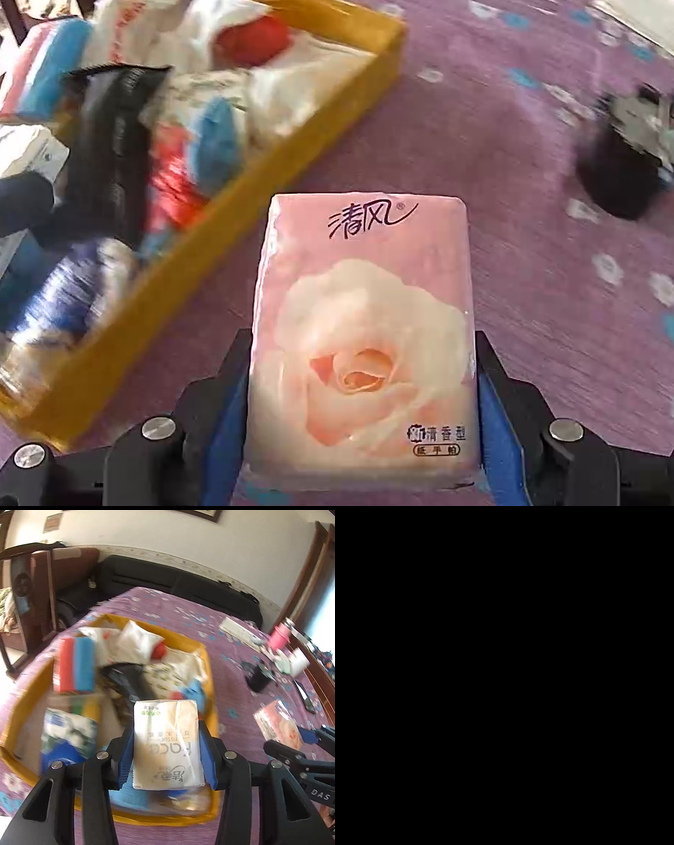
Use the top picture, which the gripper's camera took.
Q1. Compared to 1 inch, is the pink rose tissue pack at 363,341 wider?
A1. Yes

